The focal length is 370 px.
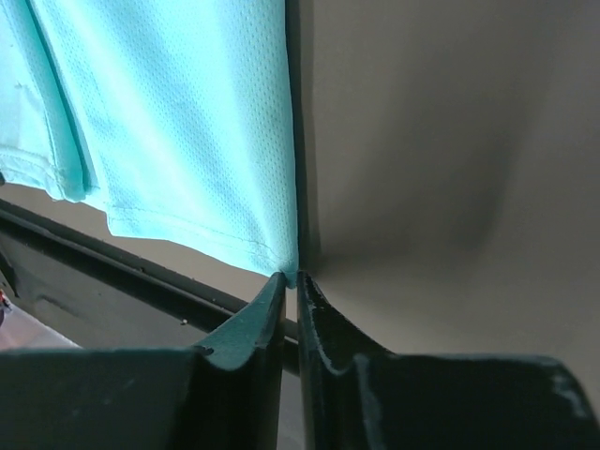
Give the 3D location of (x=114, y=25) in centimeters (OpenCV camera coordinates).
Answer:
(-6.5, -7.1, 12.7)

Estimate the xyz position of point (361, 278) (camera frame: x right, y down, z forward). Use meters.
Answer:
(0.023, 0.019, 0.138)

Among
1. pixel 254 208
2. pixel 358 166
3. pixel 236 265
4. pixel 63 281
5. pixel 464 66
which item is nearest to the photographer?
pixel 464 66

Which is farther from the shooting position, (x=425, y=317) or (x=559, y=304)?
(x=425, y=317)

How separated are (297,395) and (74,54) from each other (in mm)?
192

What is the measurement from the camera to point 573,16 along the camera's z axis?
0.07 m

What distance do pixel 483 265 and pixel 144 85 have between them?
0.13m

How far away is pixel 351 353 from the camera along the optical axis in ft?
0.23

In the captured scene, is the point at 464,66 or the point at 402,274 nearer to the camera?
the point at 464,66

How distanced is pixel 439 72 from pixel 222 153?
77mm

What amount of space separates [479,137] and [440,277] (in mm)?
48

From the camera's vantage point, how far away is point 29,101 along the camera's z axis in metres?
0.19

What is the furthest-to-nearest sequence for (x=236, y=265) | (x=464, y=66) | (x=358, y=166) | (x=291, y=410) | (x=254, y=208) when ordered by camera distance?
1. (x=291, y=410)
2. (x=236, y=265)
3. (x=254, y=208)
4. (x=358, y=166)
5. (x=464, y=66)

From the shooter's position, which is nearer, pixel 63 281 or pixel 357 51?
pixel 357 51

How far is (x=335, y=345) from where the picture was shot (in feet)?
0.25

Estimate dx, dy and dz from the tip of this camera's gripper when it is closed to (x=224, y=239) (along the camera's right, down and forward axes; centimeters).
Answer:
(-2.8, -1.5, 0.8)

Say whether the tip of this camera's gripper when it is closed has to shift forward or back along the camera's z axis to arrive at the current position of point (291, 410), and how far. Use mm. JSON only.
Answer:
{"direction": "forward", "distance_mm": 65}

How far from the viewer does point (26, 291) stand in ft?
1.16

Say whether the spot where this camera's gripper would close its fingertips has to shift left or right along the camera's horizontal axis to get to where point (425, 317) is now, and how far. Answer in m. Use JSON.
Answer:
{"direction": "right", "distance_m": 0.049}

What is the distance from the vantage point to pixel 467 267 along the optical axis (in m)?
0.11

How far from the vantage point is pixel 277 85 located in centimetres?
11.0

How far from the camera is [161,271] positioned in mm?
224

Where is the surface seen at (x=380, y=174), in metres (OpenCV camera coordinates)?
(0.024, -0.016, 0.111)

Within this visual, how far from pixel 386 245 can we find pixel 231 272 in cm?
8.1

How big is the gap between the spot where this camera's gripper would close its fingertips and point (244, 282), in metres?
0.03

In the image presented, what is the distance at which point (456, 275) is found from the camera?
0.12m

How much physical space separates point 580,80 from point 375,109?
0.150 feet
